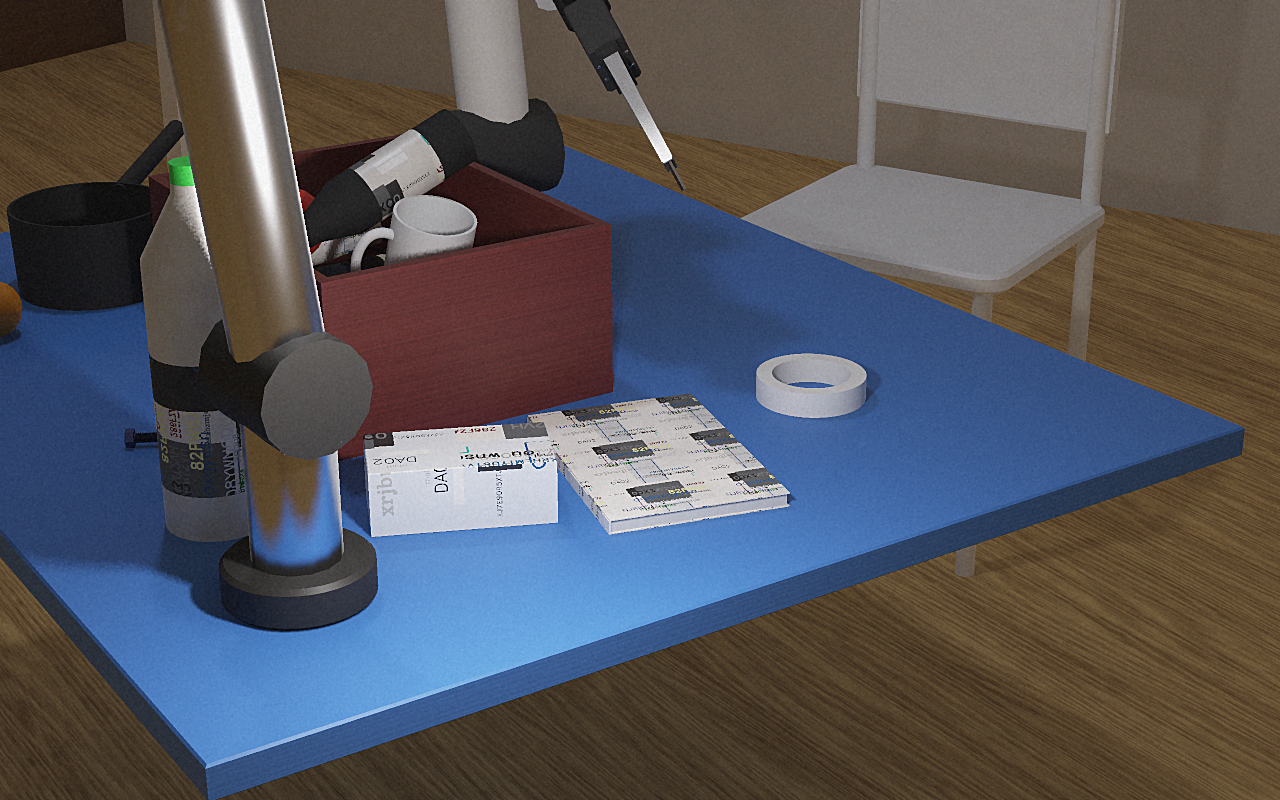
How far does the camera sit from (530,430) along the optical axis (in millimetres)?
1747

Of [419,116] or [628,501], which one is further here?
[419,116]

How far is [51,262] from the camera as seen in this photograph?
217.7 centimetres

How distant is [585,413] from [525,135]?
451 mm

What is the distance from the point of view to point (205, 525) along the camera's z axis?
167.4 cm

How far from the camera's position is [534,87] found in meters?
5.426

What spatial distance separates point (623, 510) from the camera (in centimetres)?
170.5

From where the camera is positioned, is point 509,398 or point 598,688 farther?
point 598,688

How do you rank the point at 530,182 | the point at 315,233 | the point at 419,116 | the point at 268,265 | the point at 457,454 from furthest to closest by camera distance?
the point at 419,116, the point at 530,182, the point at 315,233, the point at 457,454, the point at 268,265

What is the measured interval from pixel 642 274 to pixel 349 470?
1.954 feet

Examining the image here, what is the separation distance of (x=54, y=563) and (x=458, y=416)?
1.334ft

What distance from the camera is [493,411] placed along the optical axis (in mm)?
1908

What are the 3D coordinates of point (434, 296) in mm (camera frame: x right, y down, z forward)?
(-184, -93, 1831)

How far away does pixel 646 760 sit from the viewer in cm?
249.9

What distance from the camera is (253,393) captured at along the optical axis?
1468 millimetres

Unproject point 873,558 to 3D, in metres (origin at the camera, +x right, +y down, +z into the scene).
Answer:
(0.191, 0.130, 1.672)

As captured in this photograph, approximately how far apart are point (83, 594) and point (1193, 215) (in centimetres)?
341.7
